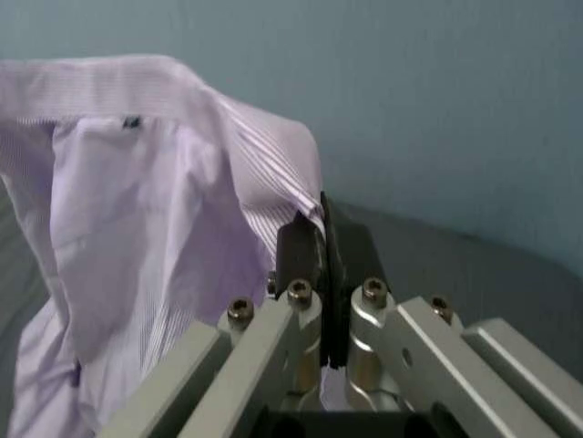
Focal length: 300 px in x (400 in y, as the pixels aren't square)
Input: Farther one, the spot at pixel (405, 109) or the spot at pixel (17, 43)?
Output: the spot at pixel (17, 43)
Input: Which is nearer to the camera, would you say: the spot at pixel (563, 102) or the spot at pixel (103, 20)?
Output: the spot at pixel (563, 102)
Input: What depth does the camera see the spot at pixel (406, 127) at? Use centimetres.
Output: 48.3cm
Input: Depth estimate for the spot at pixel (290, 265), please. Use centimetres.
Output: 10.5cm
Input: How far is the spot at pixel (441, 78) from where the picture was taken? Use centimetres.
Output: 42.3cm
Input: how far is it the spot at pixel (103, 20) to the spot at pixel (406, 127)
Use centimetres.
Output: 68.7cm
